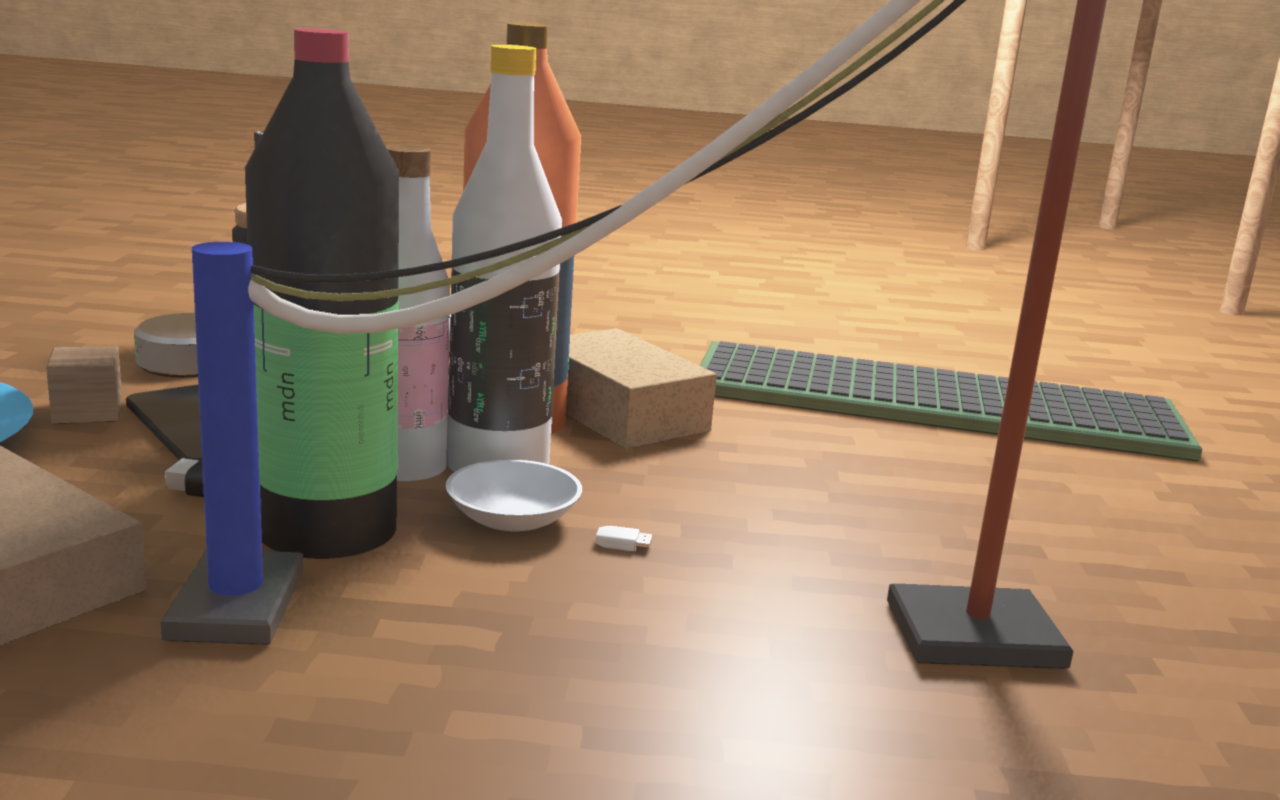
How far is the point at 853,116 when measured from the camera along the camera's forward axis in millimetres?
3234

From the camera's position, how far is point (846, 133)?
301.9cm

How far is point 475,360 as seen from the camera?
0.865 meters

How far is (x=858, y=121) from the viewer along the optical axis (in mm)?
3238

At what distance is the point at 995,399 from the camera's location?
3.615ft

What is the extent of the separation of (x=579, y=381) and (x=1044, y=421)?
1.315 feet

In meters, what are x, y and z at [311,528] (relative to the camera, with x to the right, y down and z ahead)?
(-0.201, 0.079, 0.757)

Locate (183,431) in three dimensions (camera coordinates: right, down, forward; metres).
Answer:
(-0.339, 0.023, 0.919)

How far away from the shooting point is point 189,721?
23.56 inches

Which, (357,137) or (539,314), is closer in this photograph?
(357,137)

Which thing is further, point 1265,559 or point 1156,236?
point 1156,236

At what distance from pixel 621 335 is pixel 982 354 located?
428mm

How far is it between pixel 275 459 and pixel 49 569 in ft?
0.460

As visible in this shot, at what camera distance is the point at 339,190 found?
0.691m

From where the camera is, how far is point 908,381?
113.3 cm

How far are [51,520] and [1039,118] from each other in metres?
2.969

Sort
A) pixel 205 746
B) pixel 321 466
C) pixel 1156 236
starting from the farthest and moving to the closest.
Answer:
pixel 1156 236 > pixel 321 466 > pixel 205 746
